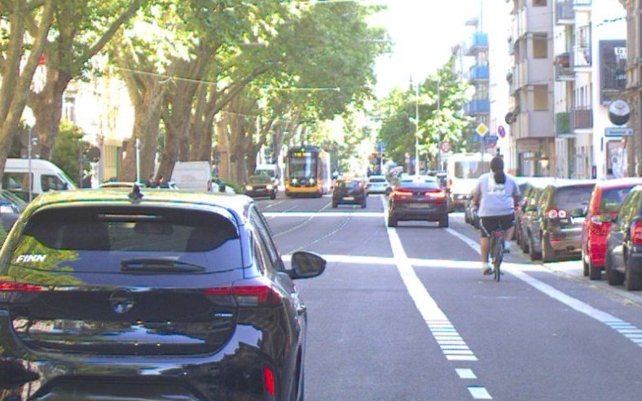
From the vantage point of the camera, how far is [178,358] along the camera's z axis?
42.8 feet

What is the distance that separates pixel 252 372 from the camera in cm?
1311

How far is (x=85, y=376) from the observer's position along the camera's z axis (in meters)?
13.1

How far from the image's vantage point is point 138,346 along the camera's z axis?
1313 centimetres

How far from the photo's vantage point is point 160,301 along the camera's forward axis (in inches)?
511

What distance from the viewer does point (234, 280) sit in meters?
13.2

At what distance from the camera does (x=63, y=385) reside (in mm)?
13182

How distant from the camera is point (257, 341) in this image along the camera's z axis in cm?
1310
